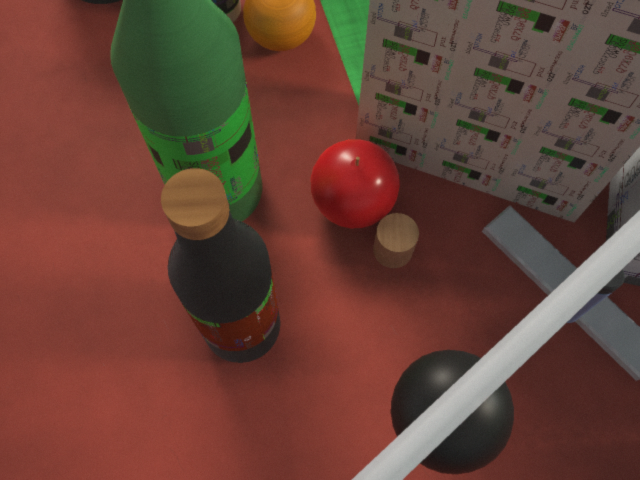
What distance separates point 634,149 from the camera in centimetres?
46.5

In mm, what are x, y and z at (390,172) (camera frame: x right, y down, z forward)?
(53, -51, 534)

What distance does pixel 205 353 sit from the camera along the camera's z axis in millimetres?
538

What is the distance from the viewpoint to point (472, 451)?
0.307 meters

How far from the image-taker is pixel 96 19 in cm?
65.2

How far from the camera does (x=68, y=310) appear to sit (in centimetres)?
55.0

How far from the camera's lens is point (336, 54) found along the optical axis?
0.639 metres

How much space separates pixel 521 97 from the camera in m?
0.460

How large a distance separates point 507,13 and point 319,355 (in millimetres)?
277

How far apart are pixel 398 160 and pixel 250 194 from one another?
13.0 centimetres

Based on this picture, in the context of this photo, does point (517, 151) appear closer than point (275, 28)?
Yes

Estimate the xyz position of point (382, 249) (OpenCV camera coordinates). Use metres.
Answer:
(0.047, 0.007, 0.538)

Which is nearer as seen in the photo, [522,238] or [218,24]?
[218,24]

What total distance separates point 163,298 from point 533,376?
28.9 cm

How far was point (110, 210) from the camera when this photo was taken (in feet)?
1.906

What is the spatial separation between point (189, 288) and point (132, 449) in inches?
7.14

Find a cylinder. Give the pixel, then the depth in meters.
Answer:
(395, 240), 0.533 meters

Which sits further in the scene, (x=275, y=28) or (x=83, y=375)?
(x=275, y=28)

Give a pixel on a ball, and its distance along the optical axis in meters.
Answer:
[473, 433], 0.304 meters
